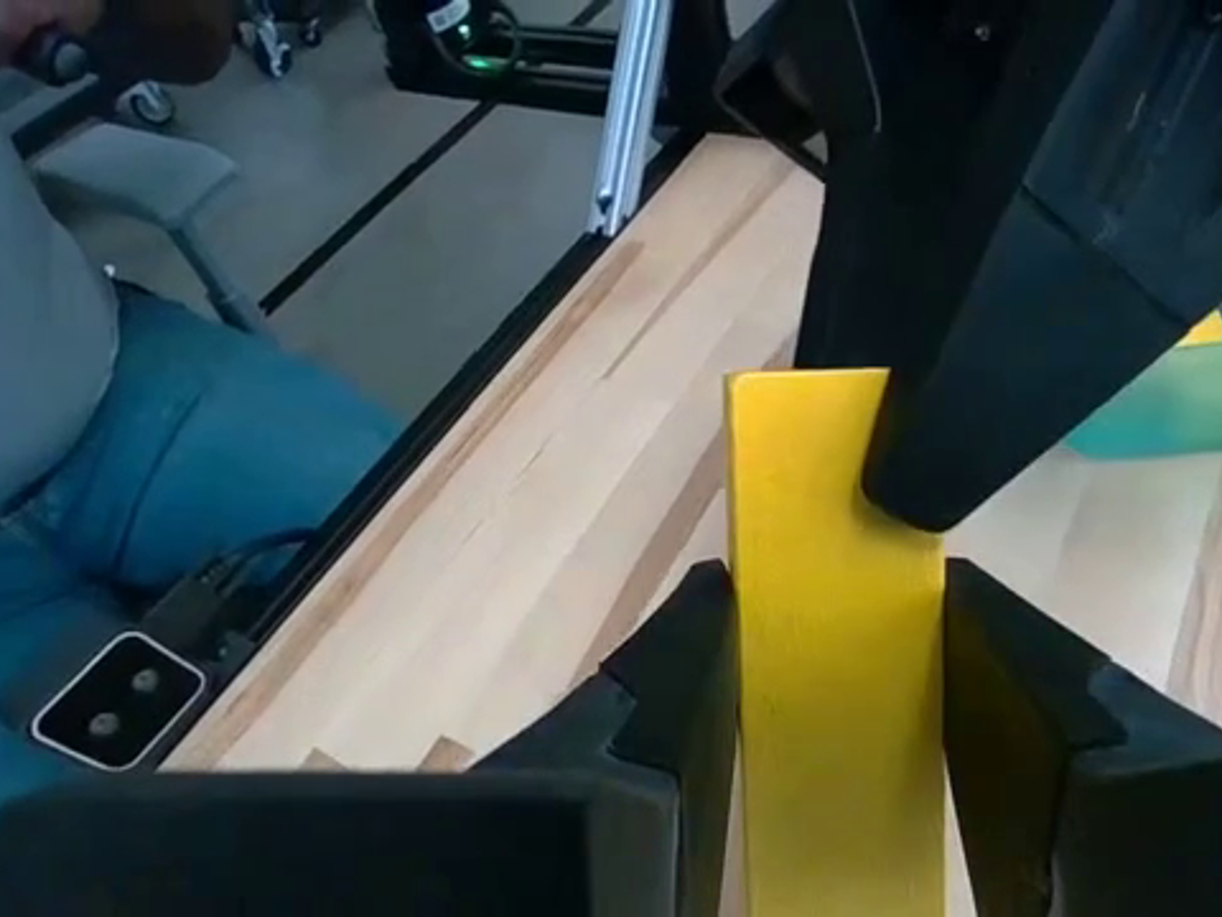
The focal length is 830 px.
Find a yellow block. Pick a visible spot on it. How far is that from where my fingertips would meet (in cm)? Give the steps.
Where the fingertips would meet: pixel (811, 604), depth ≈ 10.9 cm
Yellow block: pixel (836, 571), depth ≈ 9.7 cm
Forward = object depth − fingertip depth = 9.7 − 10.9 = -1.2 cm
Right of the fingertips ≈ 0.2 cm
Down from the fingertips ≈ -0.6 cm
Total distance = √(forward² + right² + down²) = √((-1.2)² + 0.2² + (-0.6)²) = 1.4 cm
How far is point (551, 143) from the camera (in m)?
2.223
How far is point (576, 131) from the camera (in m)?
2.244
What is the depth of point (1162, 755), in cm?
6.1
